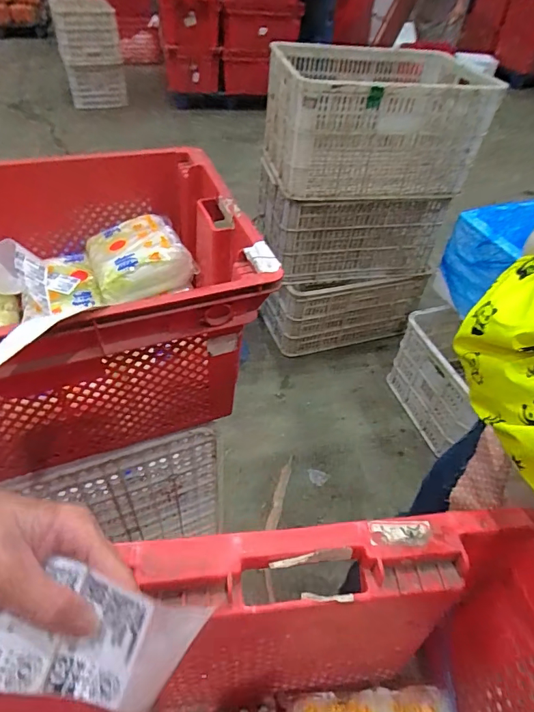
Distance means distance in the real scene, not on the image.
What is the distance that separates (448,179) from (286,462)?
993 mm

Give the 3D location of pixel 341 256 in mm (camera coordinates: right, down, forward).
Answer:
(252, -335, 1467)

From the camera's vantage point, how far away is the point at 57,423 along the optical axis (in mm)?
618

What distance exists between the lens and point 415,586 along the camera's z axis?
13.04 inches

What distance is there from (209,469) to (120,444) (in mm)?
246

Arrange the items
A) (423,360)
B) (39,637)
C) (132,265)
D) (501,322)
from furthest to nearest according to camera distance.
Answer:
1. (423,360)
2. (132,265)
3. (501,322)
4. (39,637)

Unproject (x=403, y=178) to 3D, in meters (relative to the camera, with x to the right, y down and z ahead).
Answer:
(0.407, -0.529, 1.294)

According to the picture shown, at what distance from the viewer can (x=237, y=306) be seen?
56.1 centimetres

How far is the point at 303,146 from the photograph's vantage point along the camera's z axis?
118.3 cm

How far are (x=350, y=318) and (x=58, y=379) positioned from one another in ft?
4.104

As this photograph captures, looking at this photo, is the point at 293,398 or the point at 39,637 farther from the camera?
the point at 293,398

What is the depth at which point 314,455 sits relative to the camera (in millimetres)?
1400

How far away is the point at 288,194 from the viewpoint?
4.204 feet

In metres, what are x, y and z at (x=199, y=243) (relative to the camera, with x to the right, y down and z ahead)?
(-0.113, -0.188, 0.728)

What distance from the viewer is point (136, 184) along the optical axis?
817mm

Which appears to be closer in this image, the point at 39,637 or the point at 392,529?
the point at 39,637

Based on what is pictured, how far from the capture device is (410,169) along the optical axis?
127.5cm

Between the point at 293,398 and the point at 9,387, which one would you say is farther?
the point at 293,398

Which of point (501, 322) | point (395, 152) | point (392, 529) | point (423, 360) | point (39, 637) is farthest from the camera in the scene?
point (423, 360)

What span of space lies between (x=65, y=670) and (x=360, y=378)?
1501 millimetres

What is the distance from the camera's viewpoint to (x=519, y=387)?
304 mm

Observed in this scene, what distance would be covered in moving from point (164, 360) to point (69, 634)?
40.7 cm

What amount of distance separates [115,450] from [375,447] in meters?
0.968
